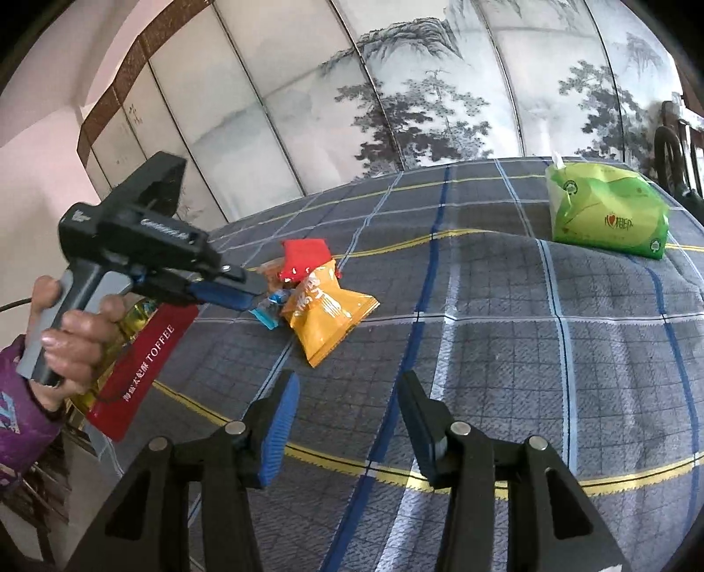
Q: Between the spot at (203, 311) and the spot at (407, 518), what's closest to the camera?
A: spot at (407, 518)
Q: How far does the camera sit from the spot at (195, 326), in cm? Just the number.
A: 32.2
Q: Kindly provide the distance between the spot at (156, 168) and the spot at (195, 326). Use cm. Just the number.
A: 22.6
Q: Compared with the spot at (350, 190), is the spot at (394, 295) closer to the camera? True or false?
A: true
